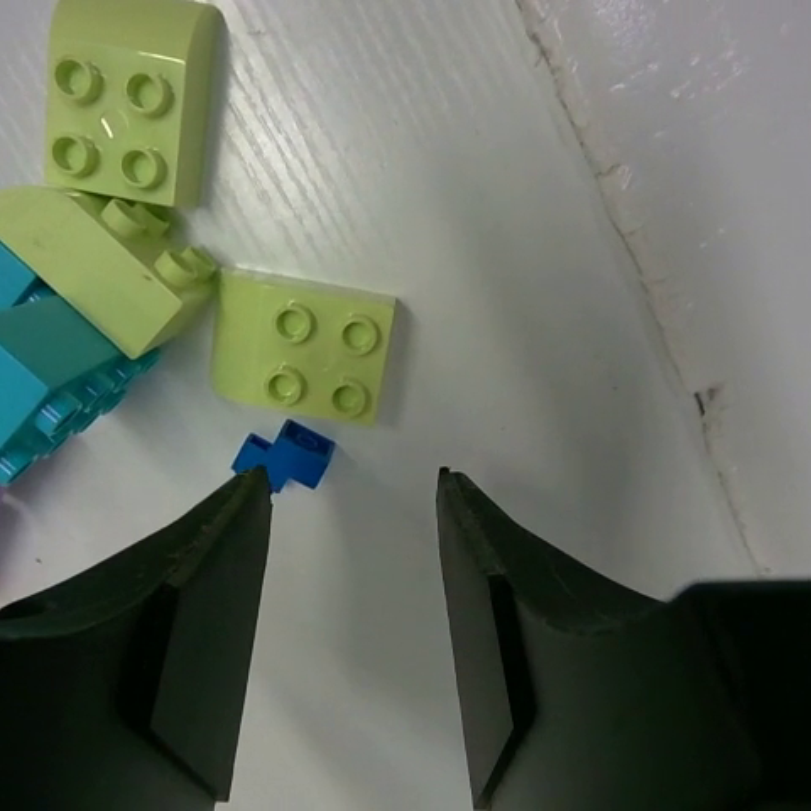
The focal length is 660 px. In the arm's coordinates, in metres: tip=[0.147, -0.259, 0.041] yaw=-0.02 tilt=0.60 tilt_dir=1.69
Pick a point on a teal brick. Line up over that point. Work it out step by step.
Teal brick: pixel (24, 379)
Spot straight below the gripper: (371, 431)
Offset right in the image ≈ -0.059 m
Offset up in the image ≈ 0.031 m
Image right, in the arm's axes = (cos(yaw), sin(yaw)) = (cos(-0.02), sin(-0.02)) = (1.000, -0.020)
Image up, in the arm's axes = (-sin(yaw), cos(yaw)) = (0.020, 1.000)
Move = offset right · image right + offset up · image up = -0.059 · (1.000, -0.020) + 0.031 · (0.020, 1.000) = (-0.058, 0.032) m
Goal = tip + move = (0.147, -0.259) + (-0.058, 0.032) = (0.089, -0.227) m
Distance to move = √((-0.058)² + 0.032²) = 0.066 m
Lined up already (within 0.02 m)? 0.066 ≥ 0.02, so no
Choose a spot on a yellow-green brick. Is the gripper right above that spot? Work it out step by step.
Yellow-green brick: pixel (129, 63)
Spot straight below the gripper: (371, 431)
Offset right in the image ≈ -0.051 m
Offset up in the image ≈ 0.092 m
Image right, in the arm's axes = (cos(yaw), sin(yaw)) = (cos(-0.02), sin(-0.02)) = (1.000, -0.020)
Image up, in the arm's axes = (-sin(yaw), cos(yaw)) = (0.020, 1.000)
Move = offset right · image right + offset up · image up = -0.051 · (1.000, -0.020) + 0.092 · (0.020, 1.000) = (-0.049, 0.093) m
Goal = tip + move = (0.147, -0.259) + (-0.049, 0.093) = (0.098, -0.166) m
Distance to move = √((-0.049)² + 0.093²) = 0.105 m
Lined up (within 0.02 m)? 0.105 ≥ 0.02, so no
